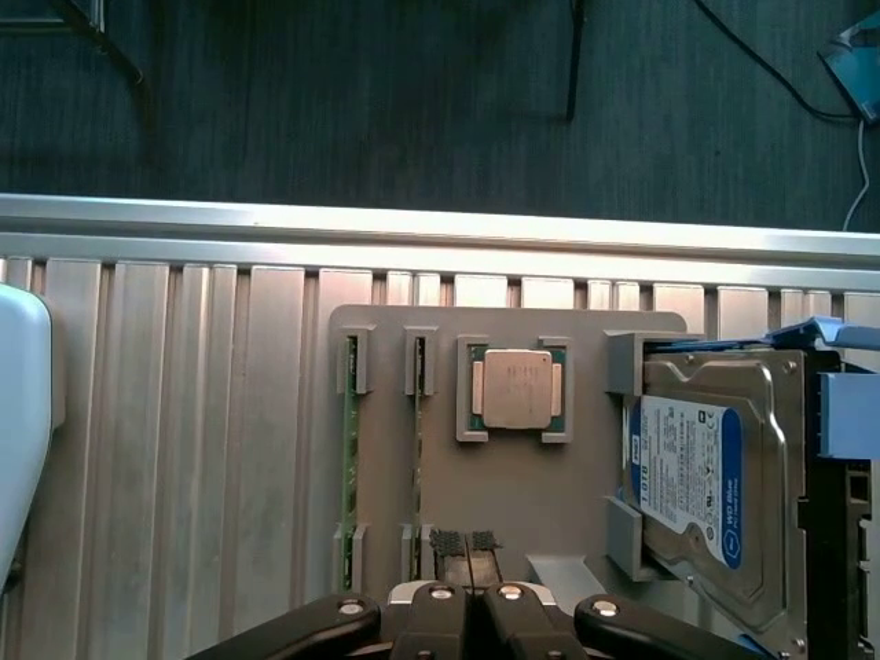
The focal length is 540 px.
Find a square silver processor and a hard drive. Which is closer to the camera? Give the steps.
Square silver processor: at (517, 377), depth ≈ 29.8 cm
Hard drive: at (712, 447), depth ≈ 21.3 cm
Depths: 21.3 < 29.8
Closer: hard drive
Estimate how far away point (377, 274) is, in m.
0.32
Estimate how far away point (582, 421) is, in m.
0.31
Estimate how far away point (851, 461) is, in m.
0.17
